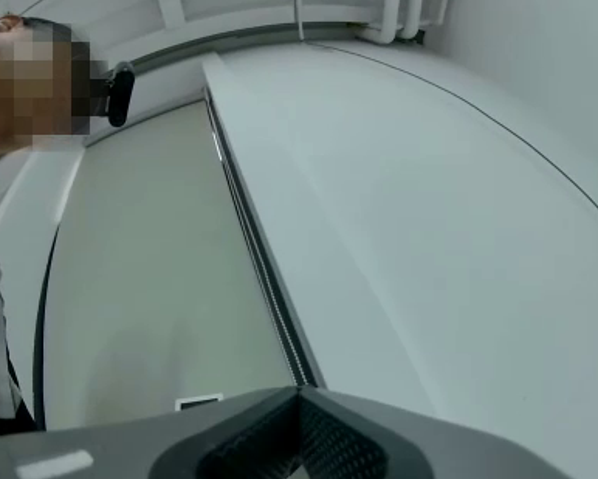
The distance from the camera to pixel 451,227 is 326 millimeters.
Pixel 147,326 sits 481 millimeters from the camera.
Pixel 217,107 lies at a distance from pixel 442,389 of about 754 millimeters.
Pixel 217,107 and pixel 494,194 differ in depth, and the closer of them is pixel 494,194.
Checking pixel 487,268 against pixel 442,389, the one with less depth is pixel 442,389.
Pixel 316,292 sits 270 millimeters from the camera.
